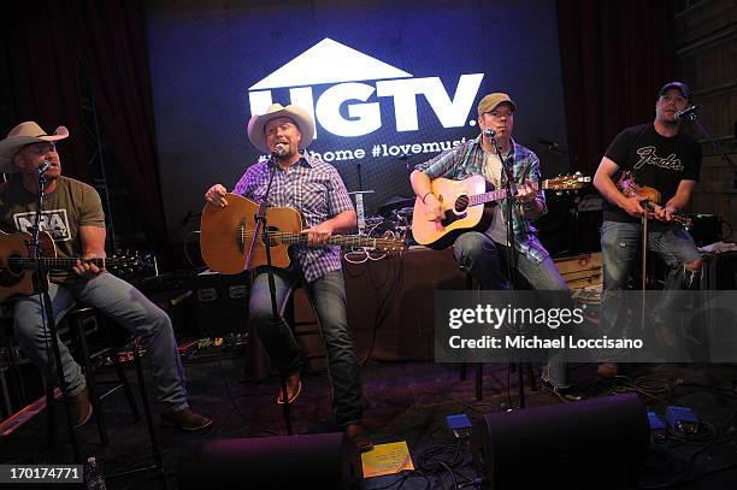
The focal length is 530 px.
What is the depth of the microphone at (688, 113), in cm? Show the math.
Edge pixels: (675, 114), (697, 113)
Actual size across the line of sight ~ 15.6 cm
Size in pixels = sqrt((697 - 675)**2 + (114 - 113)**2) = 22 px
Distance = focal length * actual size / size in pixels = 530 * 15.6 / 22 = 375.8 cm
